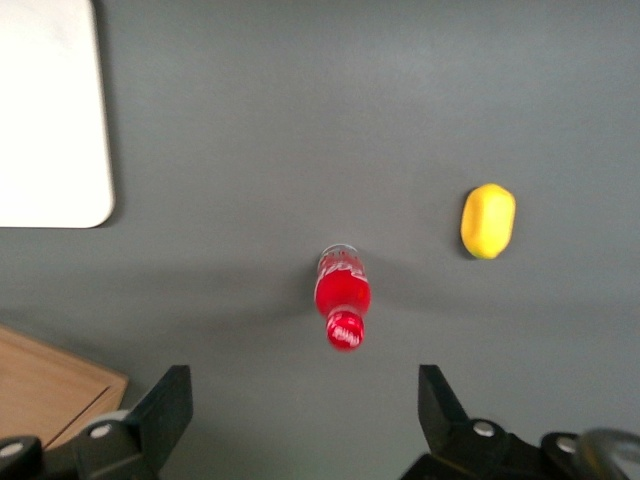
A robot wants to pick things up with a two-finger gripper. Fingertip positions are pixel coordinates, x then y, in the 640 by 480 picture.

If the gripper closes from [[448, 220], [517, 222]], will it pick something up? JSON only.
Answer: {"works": true}

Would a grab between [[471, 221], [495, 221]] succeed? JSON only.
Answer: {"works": false, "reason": "too_narrow"}

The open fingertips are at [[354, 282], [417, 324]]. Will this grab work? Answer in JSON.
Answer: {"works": false, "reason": "misses"}

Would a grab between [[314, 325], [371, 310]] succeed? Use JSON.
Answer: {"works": true}

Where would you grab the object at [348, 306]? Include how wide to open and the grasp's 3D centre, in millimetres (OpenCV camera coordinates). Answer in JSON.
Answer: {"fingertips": [[311, 313], [374, 313]], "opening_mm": 49, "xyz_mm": [14, 56, 297]}

